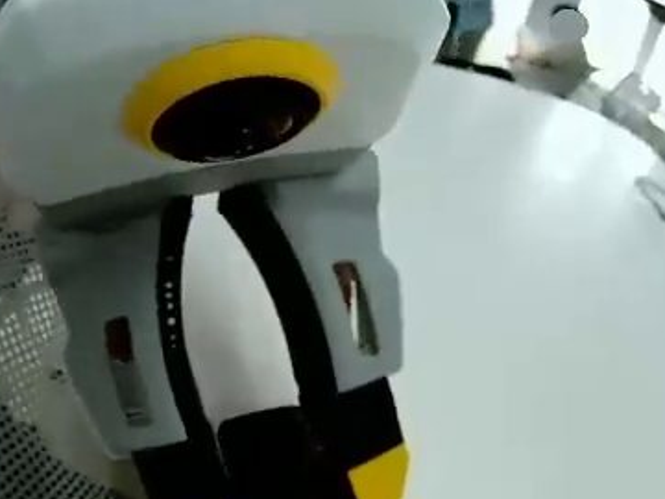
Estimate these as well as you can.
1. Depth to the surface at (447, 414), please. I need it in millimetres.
The surface at (447, 414) sits about 162 millimetres away.
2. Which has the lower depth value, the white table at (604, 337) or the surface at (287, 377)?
It looks like the surface at (287, 377) is nearer.
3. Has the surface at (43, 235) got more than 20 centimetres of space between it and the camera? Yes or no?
no
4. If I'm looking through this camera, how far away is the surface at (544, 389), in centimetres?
About 18.0 centimetres from the camera.
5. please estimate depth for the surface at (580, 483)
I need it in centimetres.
It's 14.0 centimetres away.
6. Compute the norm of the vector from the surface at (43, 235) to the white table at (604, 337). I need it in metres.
roughly 0.300 metres
